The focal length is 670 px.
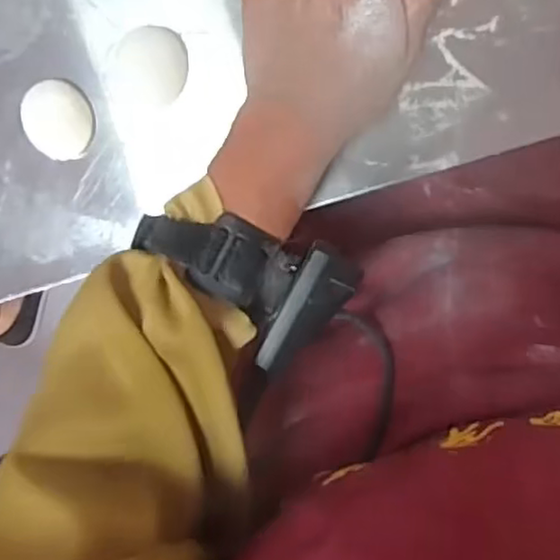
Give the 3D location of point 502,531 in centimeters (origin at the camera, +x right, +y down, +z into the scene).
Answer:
(6.8, 7.6, 20.7)

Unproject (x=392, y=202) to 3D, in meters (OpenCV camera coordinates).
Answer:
(0.080, -0.056, 0.472)

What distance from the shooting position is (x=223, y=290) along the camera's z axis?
300mm

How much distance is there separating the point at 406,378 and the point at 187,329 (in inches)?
4.73

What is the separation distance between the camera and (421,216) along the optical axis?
46.4 centimetres

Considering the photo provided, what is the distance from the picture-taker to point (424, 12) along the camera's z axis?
0.320m

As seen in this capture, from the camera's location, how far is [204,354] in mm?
290

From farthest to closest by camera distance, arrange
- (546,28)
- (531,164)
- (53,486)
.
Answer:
1. (531,164)
2. (546,28)
3. (53,486)

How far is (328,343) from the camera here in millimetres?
381

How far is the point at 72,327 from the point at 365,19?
7.73 inches

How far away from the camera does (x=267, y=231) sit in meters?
0.312

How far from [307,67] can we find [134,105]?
110 mm

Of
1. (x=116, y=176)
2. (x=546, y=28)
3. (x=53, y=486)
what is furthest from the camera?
(x=116, y=176)

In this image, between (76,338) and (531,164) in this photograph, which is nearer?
(76,338)

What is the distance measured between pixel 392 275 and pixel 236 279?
0.142 metres

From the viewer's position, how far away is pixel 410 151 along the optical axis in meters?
0.354

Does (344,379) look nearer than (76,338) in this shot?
No

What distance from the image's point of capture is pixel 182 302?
289 millimetres

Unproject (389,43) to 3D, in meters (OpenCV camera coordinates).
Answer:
(0.052, -0.112, 0.313)

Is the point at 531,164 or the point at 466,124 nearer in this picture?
the point at 466,124

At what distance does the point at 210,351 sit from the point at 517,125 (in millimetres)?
197

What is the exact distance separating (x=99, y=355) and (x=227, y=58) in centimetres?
17.7

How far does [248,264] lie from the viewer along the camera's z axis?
30.4 cm
